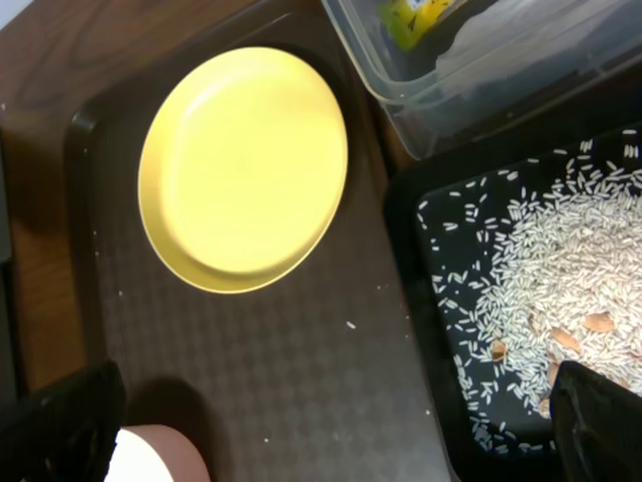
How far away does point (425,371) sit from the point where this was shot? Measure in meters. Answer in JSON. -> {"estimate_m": 0.261}
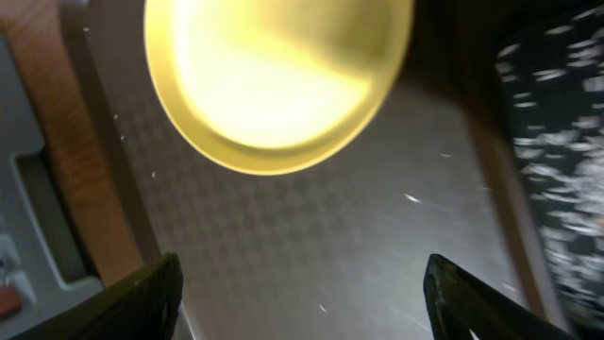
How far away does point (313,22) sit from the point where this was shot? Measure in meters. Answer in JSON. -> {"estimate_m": 0.189}
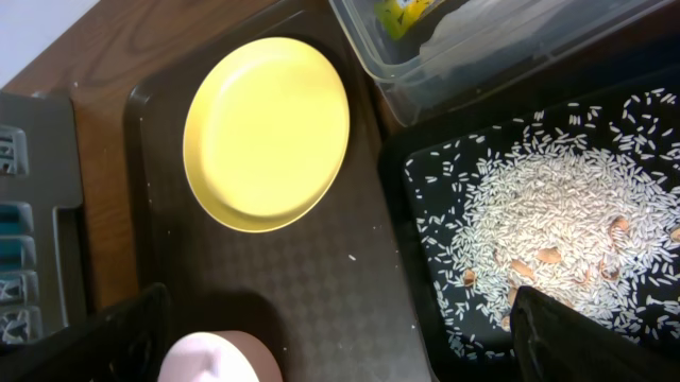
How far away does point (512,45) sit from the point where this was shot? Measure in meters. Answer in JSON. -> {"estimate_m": 0.244}
